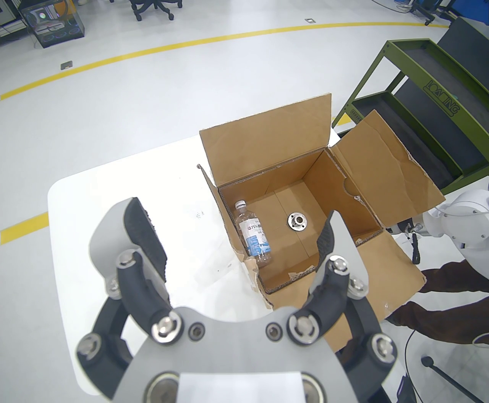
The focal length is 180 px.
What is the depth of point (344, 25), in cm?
230.0
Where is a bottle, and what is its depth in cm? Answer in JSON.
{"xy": [253, 237], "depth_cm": 45.0}
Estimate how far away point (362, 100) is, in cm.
102.7
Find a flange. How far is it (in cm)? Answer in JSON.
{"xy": [297, 222], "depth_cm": 53.5}
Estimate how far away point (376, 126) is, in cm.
39.1
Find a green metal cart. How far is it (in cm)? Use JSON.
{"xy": [416, 70], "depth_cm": 64.8}
